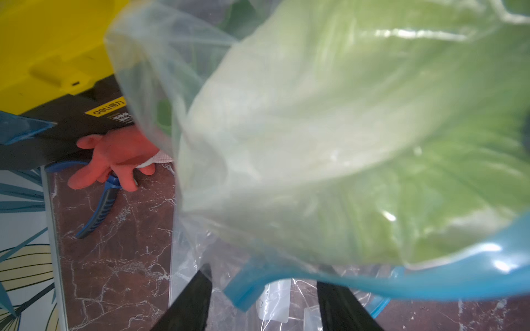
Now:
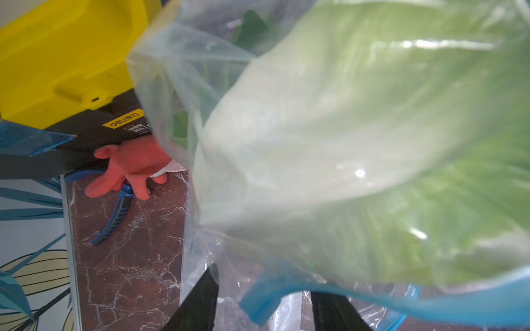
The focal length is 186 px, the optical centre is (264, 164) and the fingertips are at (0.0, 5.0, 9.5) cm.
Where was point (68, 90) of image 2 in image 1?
[45, 72]
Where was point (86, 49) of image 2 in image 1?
[64, 28]
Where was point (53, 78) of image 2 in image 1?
[27, 59]
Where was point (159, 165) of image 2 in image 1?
[146, 155]
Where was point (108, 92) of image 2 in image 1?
[89, 76]
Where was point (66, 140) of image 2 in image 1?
[46, 127]
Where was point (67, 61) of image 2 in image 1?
[43, 40]
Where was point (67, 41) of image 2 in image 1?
[42, 19]
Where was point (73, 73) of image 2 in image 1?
[51, 55]
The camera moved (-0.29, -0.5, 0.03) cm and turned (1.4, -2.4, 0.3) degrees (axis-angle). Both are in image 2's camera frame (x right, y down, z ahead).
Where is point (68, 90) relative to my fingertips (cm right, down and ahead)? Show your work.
Same point in image 1: (45, 72)
Lens distortion: small
Corrected for the turn = (45, 72) rotated by (-1.4, 2.4, -0.3) degrees = (65, 83)
Disparity in y = 83 - 90 = -7 px, too small to triangulate
Estimated depth ~ 14.7 cm
Right of the camera ~ -15.6 cm
Down from the camera ~ -5.5 cm
Offset = (right, down, depth) - fingertips = (-15.6, -5.5, 14.7) - (0.0, 5.0, 9.5) = (-15.6, -10.5, 5.2) cm
Would the fingertips close on that exact spot? no
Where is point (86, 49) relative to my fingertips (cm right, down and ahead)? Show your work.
Same point in image 1: (64, 28)
Lens distortion: small
Corrected for the turn = (64, 28) rotated by (-1.4, 2.4, -0.3) degrees = (83, 41)
Disparity in y = 41 - 49 = -8 px, too small to triangulate
Estimated depth ~ 12.8 cm
Right of the camera ~ -12.3 cm
Down from the camera ~ -7.5 cm
Offset = (right, down, depth) - fingertips = (-12.3, -7.5, 12.8) - (0.0, 5.0, 9.5) = (-12.3, -12.5, 3.3) cm
Would the fingertips close on that exact spot? no
